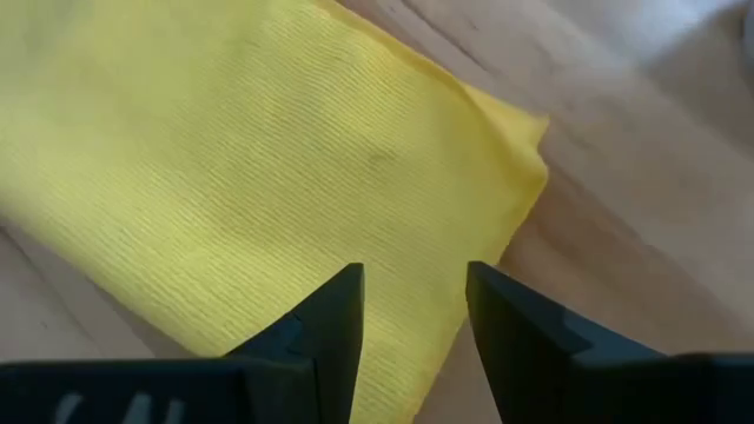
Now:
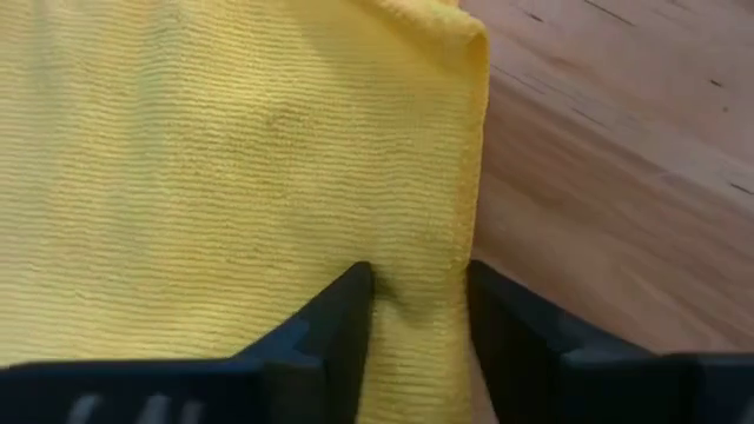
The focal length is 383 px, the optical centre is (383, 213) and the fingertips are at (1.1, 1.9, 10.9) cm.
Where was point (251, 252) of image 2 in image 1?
[314, 234]
